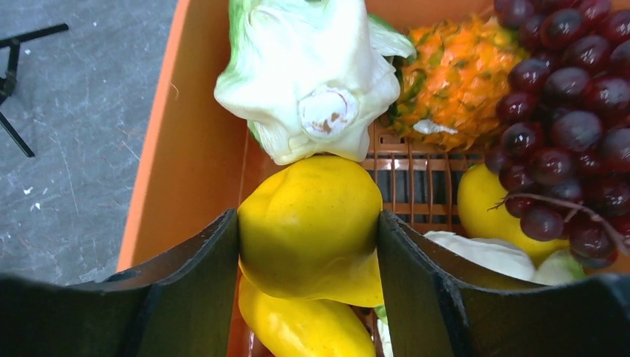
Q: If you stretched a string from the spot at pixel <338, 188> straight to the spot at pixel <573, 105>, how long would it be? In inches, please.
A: About 5.5 inches.
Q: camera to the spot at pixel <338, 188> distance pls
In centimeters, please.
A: Its depth is about 13.5 centimeters.
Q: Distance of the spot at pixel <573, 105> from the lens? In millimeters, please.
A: The spot at pixel <573, 105> sits about 171 millimeters away.
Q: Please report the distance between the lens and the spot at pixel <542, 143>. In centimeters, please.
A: Looks like 17.1 centimeters.
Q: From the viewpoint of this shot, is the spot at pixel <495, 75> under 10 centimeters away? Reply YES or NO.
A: NO.
